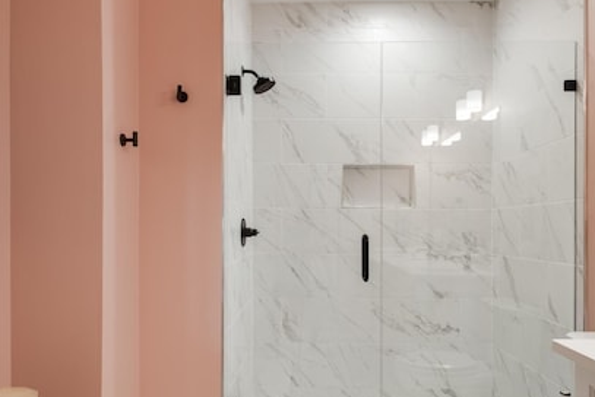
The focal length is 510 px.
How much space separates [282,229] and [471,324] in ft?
3.76

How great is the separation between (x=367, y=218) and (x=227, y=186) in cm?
88

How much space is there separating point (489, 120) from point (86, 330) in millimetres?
2185

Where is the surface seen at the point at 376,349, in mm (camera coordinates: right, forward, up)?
(428, 2729, -820)

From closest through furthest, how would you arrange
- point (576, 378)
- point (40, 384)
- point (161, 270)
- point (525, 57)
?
point (576, 378) < point (40, 384) < point (161, 270) < point (525, 57)

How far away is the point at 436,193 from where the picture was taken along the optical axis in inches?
110

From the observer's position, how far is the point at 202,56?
2.25m

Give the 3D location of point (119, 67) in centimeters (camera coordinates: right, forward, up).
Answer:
(-68, 201, 50)

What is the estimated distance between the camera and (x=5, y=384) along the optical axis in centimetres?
175

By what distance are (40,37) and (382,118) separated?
1.65 m

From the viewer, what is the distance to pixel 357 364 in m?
2.75

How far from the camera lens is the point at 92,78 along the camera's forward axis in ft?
5.99

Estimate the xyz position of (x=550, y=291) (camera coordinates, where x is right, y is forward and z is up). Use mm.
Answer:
(1145, 2288, -422)

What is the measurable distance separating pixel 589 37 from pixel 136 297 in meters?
2.14

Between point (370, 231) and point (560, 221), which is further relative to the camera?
point (370, 231)

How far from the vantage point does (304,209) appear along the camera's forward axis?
2.87m

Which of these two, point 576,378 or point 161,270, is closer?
point 576,378

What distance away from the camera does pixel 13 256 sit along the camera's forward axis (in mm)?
1814

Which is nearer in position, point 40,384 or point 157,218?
point 40,384

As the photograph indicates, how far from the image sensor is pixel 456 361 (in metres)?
2.70

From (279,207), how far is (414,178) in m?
0.75

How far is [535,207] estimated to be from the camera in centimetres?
244

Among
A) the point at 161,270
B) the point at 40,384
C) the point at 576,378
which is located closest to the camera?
the point at 576,378
